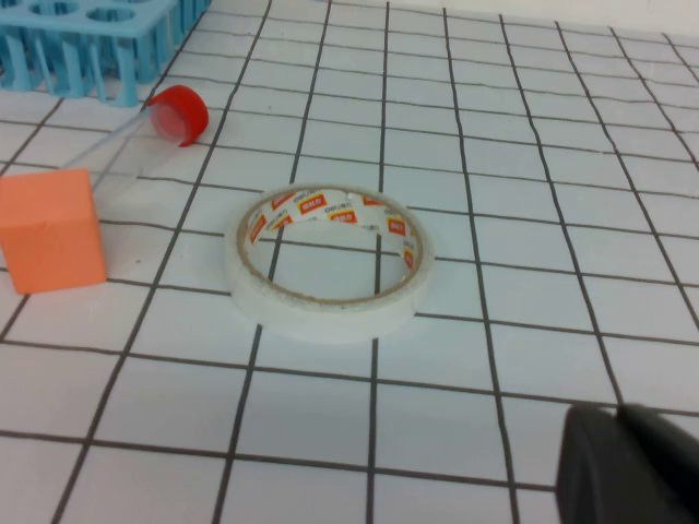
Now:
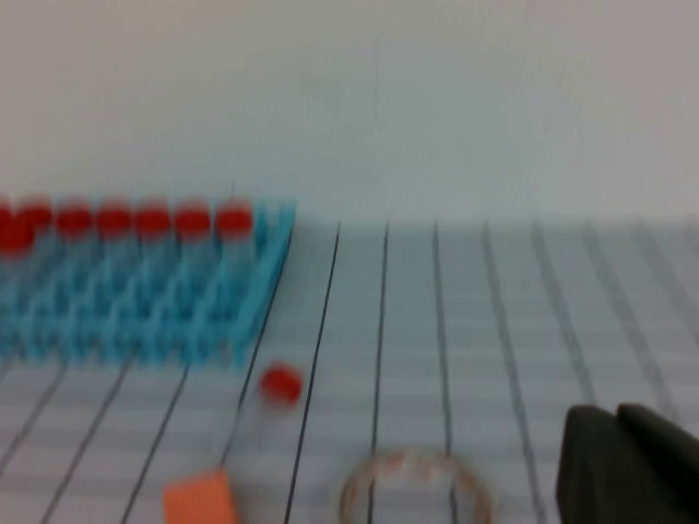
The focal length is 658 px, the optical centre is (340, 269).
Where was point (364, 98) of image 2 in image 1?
out of view
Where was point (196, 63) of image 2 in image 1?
out of view
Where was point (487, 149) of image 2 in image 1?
out of view
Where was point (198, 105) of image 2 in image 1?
out of view
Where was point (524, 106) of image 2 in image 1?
out of view
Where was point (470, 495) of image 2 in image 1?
[400, 239]
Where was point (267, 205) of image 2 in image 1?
out of view
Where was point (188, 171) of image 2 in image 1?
out of view
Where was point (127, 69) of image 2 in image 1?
out of view
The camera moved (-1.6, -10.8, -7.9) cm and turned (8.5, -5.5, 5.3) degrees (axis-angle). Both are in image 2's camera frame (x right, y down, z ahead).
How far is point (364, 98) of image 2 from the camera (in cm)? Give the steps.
Match in image 1: out of view, so can't triangulate
Estimated depth ≈ 62.6 cm
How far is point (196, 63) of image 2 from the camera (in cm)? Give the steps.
Match in image 1: out of view, so can't triangulate
Estimated depth ≈ 62.3 cm
